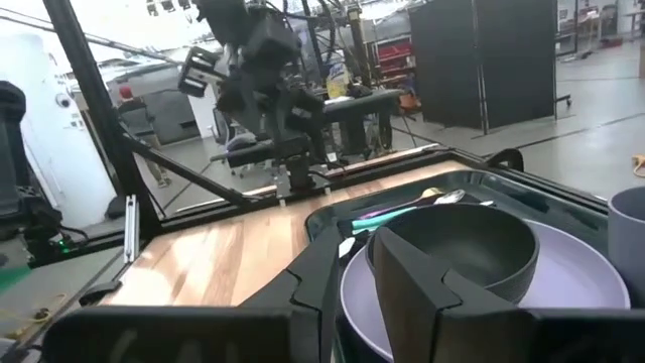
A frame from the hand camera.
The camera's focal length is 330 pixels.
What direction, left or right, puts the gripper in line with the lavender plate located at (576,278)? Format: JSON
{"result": "right"}
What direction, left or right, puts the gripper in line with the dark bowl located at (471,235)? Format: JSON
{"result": "right"}
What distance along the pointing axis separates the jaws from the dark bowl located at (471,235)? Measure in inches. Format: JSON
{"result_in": 8}
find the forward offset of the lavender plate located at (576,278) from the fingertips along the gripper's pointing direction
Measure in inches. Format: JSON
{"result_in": 6}
